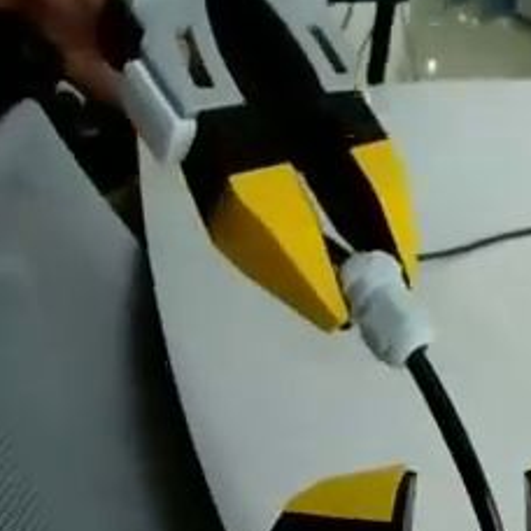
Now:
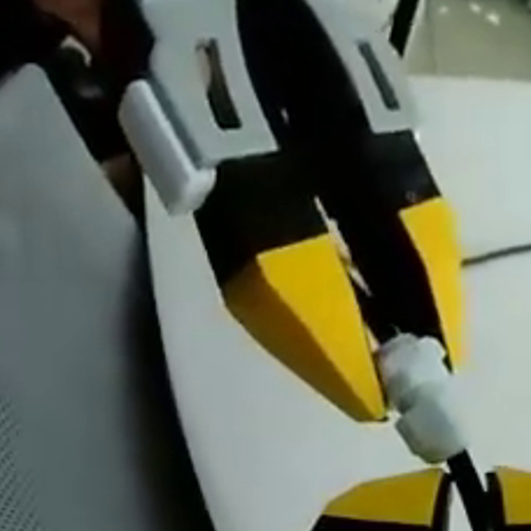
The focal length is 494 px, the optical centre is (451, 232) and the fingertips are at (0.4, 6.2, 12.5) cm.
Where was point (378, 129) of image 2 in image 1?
[330, 89]
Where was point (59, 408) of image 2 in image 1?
[71, 406]
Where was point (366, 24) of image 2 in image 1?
[316, 12]
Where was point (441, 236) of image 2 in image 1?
[391, 172]
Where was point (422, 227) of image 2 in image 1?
[373, 163]
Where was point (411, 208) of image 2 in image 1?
[361, 146]
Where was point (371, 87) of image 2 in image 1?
[322, 59]
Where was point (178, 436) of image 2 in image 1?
[184, 427]
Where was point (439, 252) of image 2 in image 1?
[389, 185]
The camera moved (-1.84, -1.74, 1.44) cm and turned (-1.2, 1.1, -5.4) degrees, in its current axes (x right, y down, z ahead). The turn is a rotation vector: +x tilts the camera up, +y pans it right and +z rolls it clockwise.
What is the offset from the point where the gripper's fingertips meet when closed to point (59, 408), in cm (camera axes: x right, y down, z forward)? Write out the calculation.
In image 1: (71, 406)
Lens distortion: too large to triangulate
Estimated depth ≈ 18.9 cm
Right of the camera ≈ -21.0 cm
Down from the camera ≈ 9.4 cm
Offset = (right, down, depth) - fingertips = (-21.0, 9.4, 18.9) - (0.4, 6.2, 12.5) = (-21.4, 3.2, 6.4) cm
Between the fingers? no
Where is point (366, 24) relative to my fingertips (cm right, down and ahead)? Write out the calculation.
In image 1: (316, 12)
Lens distortion: too large to triangulate
Estimated depth ≈ 14.3 cm
Right of the camera ≈ -2.6 cm
Down from the camera ≈ -6.5 cm
Offset = (right, down, depth) - fingertips = (-2.6, -6.5, 14.3) - (0.4, 6.2, 12.5) = (-3.0, -12.7, 1.8) cm
Between the fingers? no
